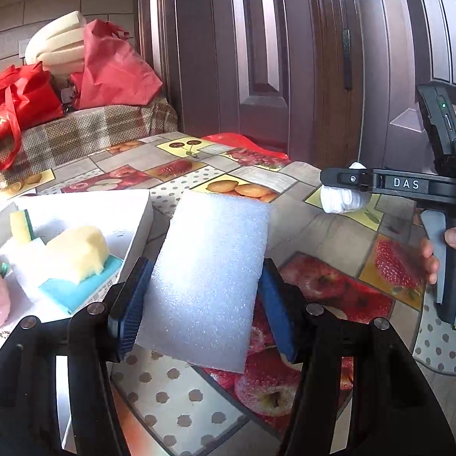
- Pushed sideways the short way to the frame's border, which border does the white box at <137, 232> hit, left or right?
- Left.
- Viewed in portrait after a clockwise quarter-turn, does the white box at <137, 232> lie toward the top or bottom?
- Top.
